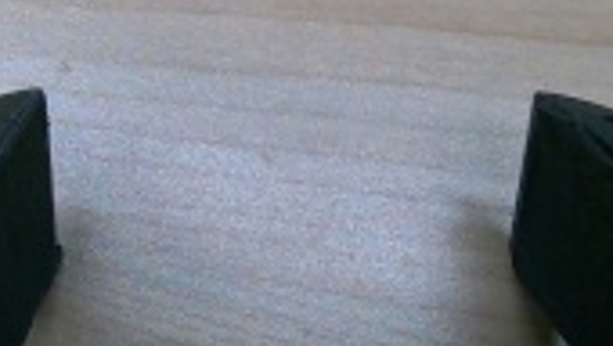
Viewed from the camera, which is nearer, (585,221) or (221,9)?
(585,221)

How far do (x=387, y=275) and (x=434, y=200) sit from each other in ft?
0.044

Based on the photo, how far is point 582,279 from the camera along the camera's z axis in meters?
0.083

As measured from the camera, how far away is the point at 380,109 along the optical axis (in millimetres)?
118

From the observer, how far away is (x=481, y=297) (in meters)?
0.107

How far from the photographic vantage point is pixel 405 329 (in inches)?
4.11

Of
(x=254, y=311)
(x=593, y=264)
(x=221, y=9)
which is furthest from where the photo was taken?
(x=221, y=9)

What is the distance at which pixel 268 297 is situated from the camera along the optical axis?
0.342 ft

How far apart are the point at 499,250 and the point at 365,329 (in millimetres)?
22

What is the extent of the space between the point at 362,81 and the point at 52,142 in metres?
0.047

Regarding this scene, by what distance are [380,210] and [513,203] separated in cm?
2.0

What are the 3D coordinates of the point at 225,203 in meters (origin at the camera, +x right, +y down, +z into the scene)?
(-0.012, 0.004, 0.109)

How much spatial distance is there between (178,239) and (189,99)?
0.073 ft

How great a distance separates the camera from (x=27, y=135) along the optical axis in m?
0.078

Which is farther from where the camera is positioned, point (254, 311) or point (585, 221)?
point (254, 311)

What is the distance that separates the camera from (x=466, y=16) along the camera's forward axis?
0.416 ft

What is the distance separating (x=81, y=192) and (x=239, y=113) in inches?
1.01

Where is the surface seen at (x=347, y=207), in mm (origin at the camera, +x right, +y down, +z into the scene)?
(5, 5, 111)

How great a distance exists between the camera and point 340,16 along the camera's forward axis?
4.91 inches

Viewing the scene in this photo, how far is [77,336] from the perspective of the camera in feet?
0.326

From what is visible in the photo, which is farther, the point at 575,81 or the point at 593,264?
the point at 575,81

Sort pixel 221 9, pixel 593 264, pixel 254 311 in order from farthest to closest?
pixel 221 9, pixel 254 311, pixel 593 264

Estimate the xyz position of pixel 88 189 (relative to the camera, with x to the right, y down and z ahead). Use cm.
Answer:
(-3.1, 0.2, 10.8)
